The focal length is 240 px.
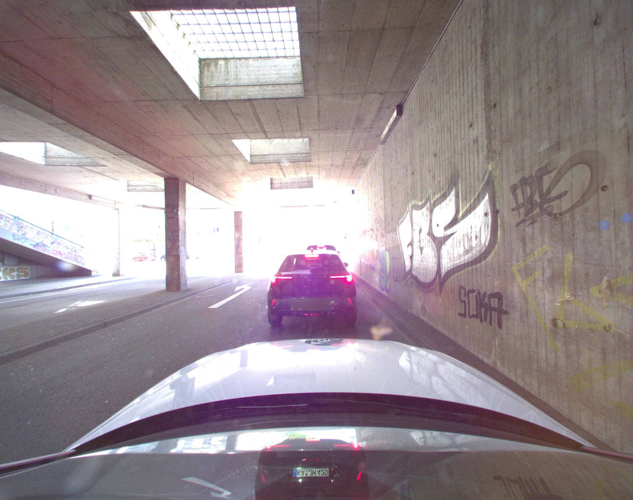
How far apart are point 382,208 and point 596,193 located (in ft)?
19.4

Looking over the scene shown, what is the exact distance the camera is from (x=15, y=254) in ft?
42.1

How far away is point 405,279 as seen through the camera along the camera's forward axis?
571 centimetres

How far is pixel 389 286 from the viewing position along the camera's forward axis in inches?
274

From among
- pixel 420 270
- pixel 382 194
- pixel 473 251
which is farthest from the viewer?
pixel 382 194

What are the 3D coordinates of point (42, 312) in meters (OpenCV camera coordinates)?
(-7.34, 1.66, 6.24)

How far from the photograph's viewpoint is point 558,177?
2018mm

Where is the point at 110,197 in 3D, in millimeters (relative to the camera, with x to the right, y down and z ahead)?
(-12632, -2999, 14190)

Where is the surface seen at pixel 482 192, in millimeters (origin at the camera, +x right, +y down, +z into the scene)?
(2007, -689, 2934)

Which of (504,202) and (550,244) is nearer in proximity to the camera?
(550,244)

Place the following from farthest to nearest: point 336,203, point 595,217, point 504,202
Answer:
point 336,203 → point 504,202 → point 595,217

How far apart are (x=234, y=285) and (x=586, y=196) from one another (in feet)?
34.4

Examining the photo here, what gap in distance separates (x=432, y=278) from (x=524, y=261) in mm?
2000

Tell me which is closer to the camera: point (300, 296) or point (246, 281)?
point (300, 296)

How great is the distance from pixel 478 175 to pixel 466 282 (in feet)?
4.68

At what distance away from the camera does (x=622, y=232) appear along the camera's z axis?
1608 mm

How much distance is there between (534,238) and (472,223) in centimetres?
92

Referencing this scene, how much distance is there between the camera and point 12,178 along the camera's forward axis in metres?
10.2

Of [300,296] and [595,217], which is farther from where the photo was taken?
[300,296]

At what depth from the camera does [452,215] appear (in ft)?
11.9

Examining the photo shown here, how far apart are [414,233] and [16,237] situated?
1827cm

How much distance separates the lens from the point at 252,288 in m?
9.47

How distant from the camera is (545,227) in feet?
7.04
